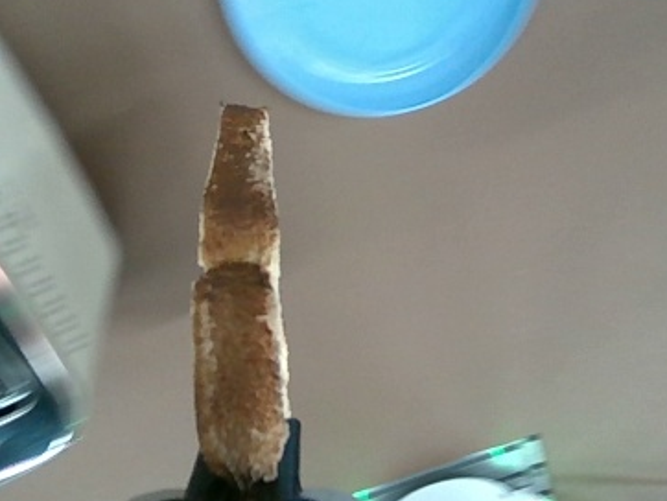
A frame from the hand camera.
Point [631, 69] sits 512 millimeters from the camera.
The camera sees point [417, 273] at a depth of 571 millimeters.
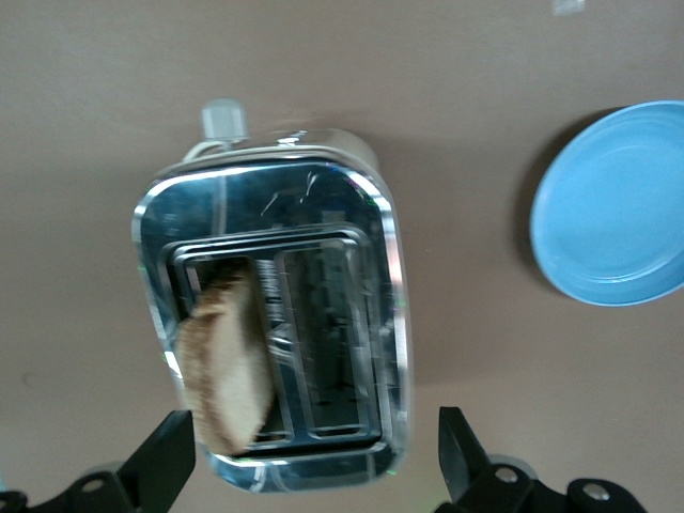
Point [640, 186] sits 394 millimeters from the camera.
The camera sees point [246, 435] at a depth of 256 millimeters.
